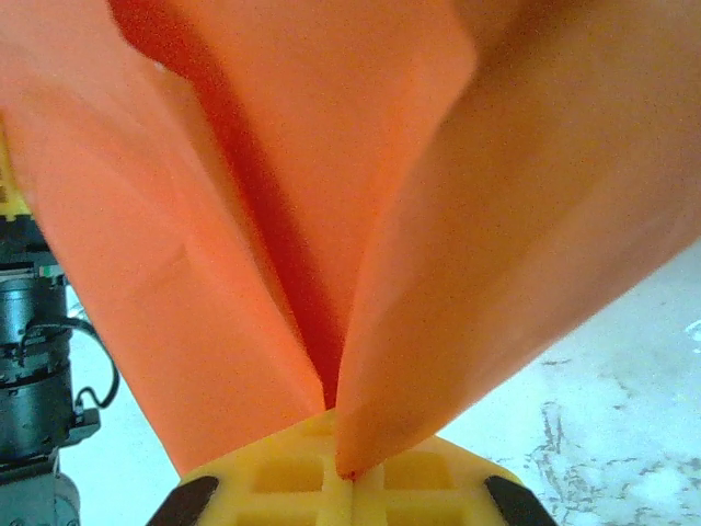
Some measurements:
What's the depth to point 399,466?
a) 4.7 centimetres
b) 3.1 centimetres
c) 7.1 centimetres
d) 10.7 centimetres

c

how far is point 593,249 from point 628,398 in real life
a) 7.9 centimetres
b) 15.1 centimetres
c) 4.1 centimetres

c

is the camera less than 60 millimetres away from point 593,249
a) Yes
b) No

b

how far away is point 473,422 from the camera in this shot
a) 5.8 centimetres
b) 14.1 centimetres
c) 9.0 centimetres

b

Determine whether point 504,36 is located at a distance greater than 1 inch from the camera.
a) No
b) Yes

b

